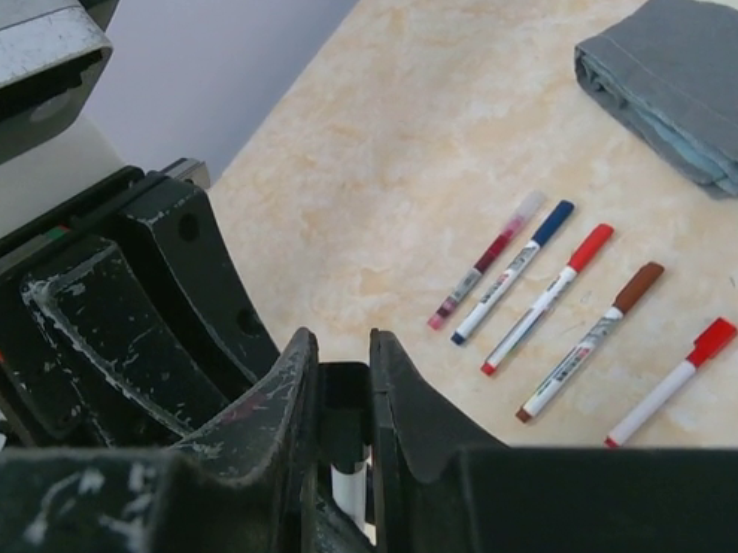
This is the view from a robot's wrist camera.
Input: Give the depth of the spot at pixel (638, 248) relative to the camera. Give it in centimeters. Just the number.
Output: 41.7
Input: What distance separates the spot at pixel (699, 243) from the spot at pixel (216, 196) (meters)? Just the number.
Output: 0.543
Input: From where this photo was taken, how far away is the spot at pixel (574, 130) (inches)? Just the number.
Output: 19.5
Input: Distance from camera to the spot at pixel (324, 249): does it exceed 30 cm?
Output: Yes.
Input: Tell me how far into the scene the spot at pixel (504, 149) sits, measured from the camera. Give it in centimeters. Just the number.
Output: 52.5
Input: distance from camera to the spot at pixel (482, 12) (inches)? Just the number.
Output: 25.1
